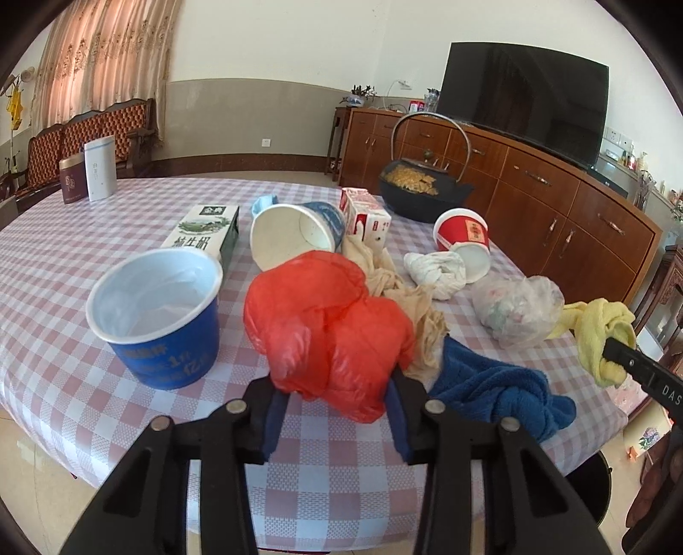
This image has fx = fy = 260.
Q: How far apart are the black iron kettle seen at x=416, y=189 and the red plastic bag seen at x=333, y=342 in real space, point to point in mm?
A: 347 mm
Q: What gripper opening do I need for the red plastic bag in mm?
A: 67 mm
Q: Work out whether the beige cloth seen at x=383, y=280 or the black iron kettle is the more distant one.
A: the black iron kettle
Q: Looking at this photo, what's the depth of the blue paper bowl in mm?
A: 156 mm
